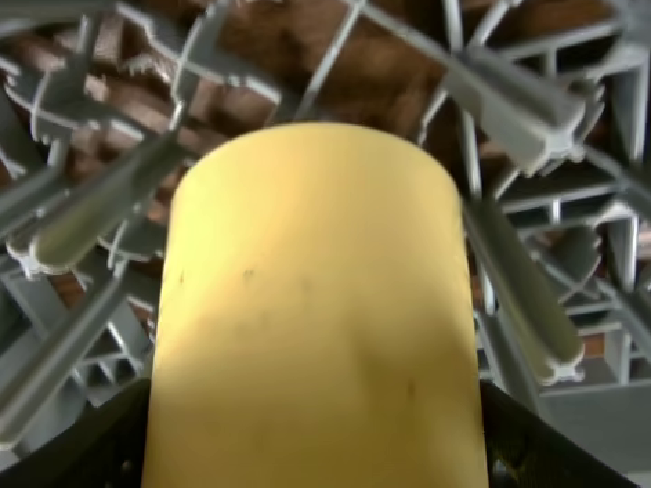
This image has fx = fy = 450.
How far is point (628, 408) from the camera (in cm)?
17.4
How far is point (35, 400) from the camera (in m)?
0.14
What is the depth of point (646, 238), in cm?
16.4
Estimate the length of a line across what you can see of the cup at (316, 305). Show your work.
Real size ≈ 6.1 cm
Edges: (159, 305), (472, 305)
Apparent size = 472 − 159 = 313 px
